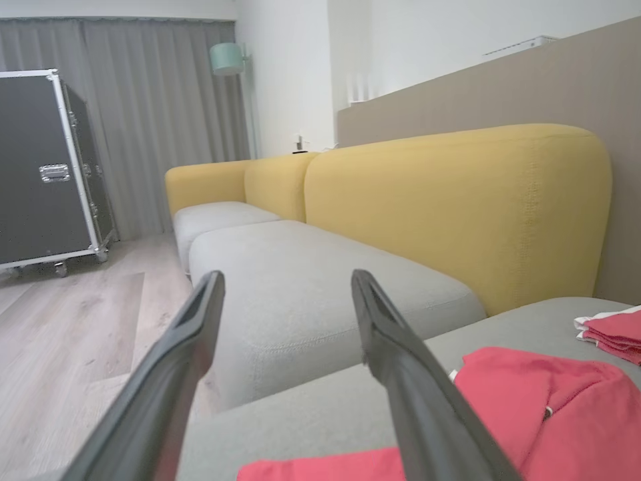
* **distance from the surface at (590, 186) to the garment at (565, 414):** 64cm
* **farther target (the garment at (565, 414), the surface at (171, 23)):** The surface at (171, 23)
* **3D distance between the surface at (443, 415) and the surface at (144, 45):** 384cm
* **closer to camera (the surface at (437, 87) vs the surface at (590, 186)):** The surface at (590, 186)
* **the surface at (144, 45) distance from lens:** 295cm
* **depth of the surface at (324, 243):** 112cm
